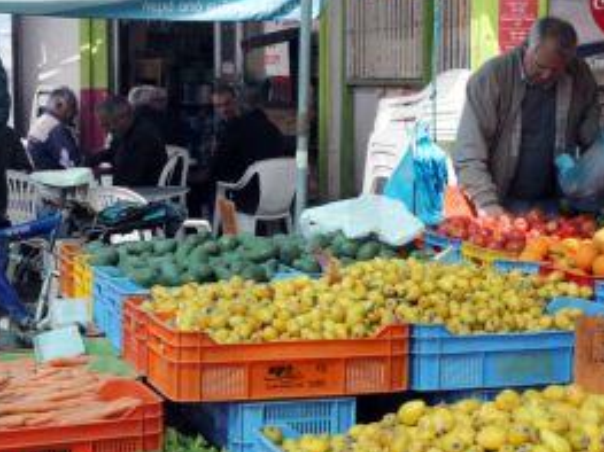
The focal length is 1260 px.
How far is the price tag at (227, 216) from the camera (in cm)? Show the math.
Edges: (225, 198), (229, 235)
Real size ≈ 20.7 cm
Apparent size = √((229 - 225)² + (235 - 198)²) = 37 px
Distance from the camera = focal length × real size / apparent size = 1260 × 20.7 / 37 = 704.9 cm
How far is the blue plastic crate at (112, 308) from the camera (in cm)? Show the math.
Edges: (118, 269), (119, 353)
Real size ≈ 35.8 cm
Apparent size = √((119 - 118)² + (353 - 269)²) = 84 px
Distance from the camera = focal length × real size / apparent size = 1260 × 35.8 / 84 = 537.0 cm
